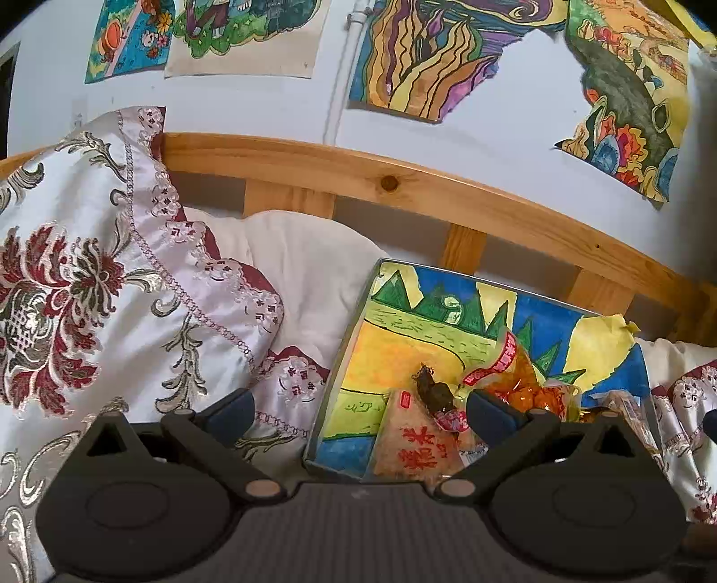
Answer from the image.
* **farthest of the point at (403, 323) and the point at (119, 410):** the point at (403, 323)
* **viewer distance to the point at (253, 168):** 36.7 cm
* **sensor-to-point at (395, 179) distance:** 35.3 cm
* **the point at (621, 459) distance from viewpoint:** 5.5 cm
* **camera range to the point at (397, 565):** 4.0 cm
